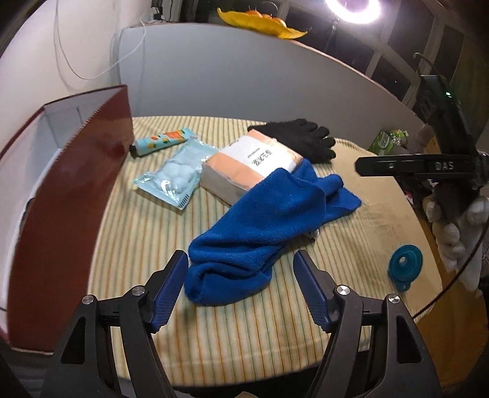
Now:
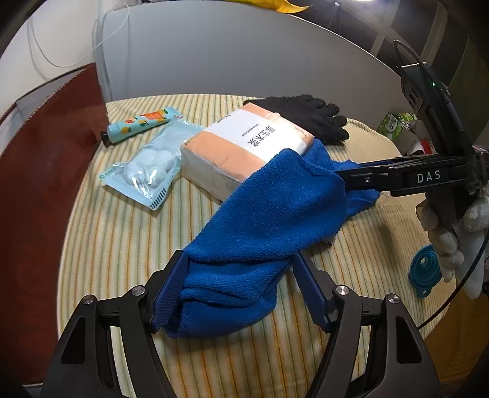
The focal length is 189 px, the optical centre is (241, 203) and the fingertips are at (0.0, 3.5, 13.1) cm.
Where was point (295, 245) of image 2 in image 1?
[284, 234]
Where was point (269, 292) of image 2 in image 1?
[266, 269]
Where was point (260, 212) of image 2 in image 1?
[260, 210]
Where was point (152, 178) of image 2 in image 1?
[178, 186]
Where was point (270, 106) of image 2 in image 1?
[269, 131]
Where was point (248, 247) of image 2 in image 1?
[251, 234]
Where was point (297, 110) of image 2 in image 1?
[291, 134]
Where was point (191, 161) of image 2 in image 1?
[210, 174]
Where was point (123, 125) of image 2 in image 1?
[149, 142]
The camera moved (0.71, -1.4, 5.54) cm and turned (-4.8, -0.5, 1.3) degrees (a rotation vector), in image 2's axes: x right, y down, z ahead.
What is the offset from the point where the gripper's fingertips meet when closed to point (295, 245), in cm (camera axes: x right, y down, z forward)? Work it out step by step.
Same point in image 1: (284, 234)
Lens distortion: small
With the camera's turn undone = (284, 234) rotated by (4.8, 0.5, -1.3) degrees = (286, 217)
Disparity in y = 217 - 245 = -28 px
Pixels from centre = 217 - 203 = 14 px
Depth = (focal length × move down - pixels from centre × move ahead) / disparity = (189 × (-1.4) - 14 × 5.54) / (-28) = (-264.6 - 77.56) / (-28) = -342.16 / (-28) = 12.2 cm
Right of the camera ≈ 3.7 cm
Down from the camera ≈ 2.9 cm
Offset = (right, down, depth) - fingertips = (3.7, 2.9, 12.2) - (0.0, 3.5, 13.1) = (3.7, -0.6, -0.9) cm
Would closing now pinch that exact spot? maybe
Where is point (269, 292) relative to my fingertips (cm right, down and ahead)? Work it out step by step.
Same point in image 1: (266, 269)
Lens distortion: too large to triangulate
Depth by eye ≈ 12.0 cm
Right of the camera ≈ 2.0 cm
Down from the camera ≈ 6.2 cm
Offset = (right, down, depth) - fingertips = (2.0, 6.2, 12.0) - (0.0, 3.5, 13.1) = (2.0, 2.7, -1.1) cm
Would closing now pinch that exact spot? no
